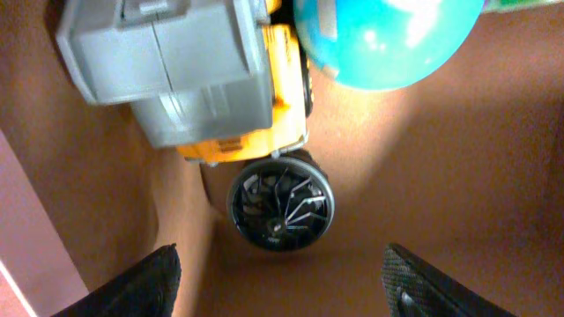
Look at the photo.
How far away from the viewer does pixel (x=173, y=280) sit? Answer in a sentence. Pixel (x=173, y=280) sits 9.6 centimeters from the camera.
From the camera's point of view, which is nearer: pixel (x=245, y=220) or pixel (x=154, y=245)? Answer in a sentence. Between pixel (x=245, y=220) and pixel (x=154, y=245), the one closer to the camera is pixel (x=154, y=245).
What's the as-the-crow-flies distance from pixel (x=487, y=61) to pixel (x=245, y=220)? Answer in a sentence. Pixel (x=487, y=61) and pixel (x=245, y=220) are 13.6 centimeters apart.
